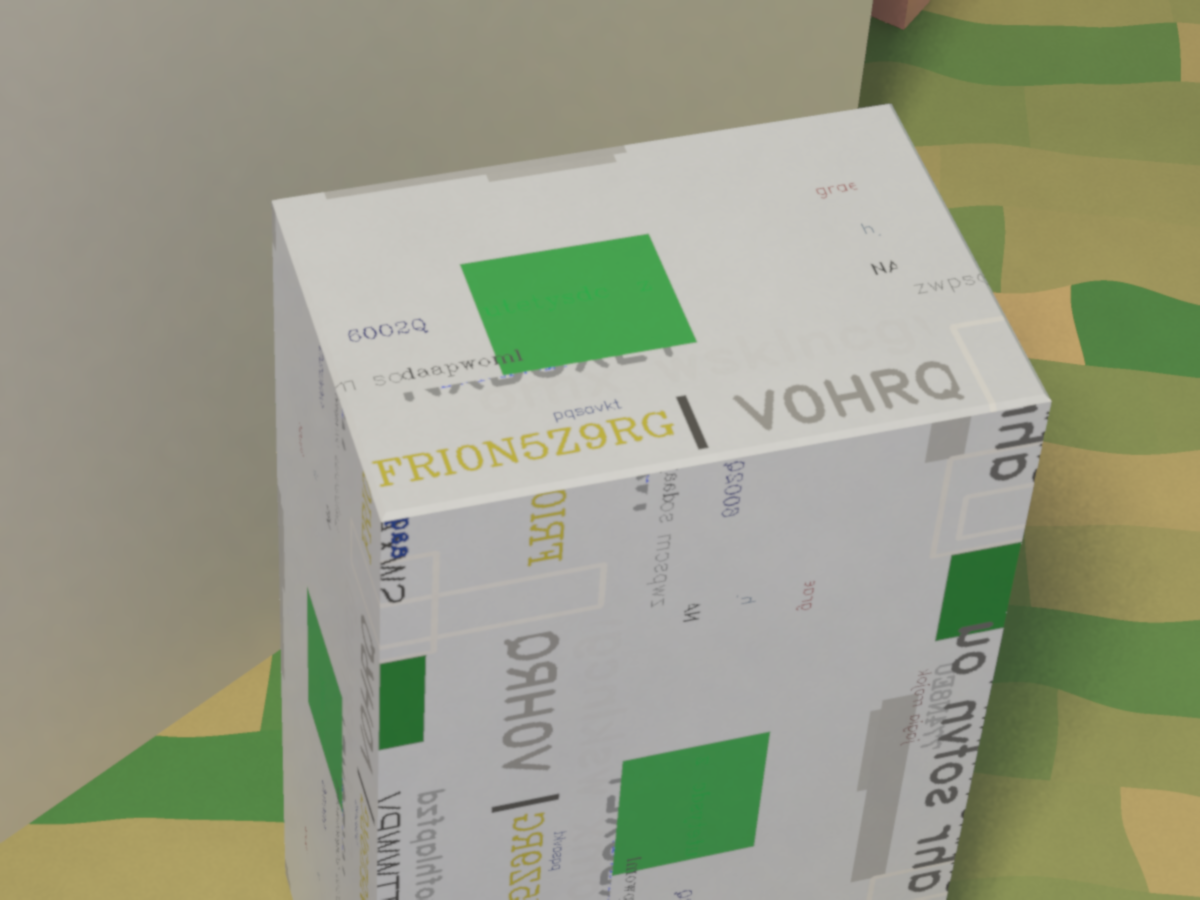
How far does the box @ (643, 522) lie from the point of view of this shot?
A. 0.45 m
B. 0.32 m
A
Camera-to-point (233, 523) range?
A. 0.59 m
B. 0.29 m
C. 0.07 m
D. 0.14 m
A
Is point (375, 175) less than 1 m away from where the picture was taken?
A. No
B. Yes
B
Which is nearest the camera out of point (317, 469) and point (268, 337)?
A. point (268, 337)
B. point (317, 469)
B
